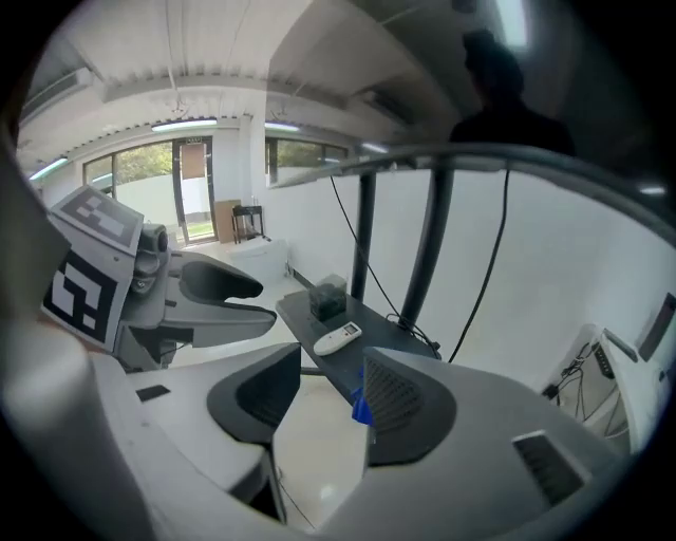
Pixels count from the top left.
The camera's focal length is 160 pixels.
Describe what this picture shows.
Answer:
A fisheye view past a gripper's two grey jaws shows a bright room with white walls, a second gripper with black-and-white markers on the left, and a dark shelf holding a white handheld device and a dark see-through box beneath a large dark screen.
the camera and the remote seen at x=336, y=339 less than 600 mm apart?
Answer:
yep
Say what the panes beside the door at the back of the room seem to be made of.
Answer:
They seem to be made of clear glass.
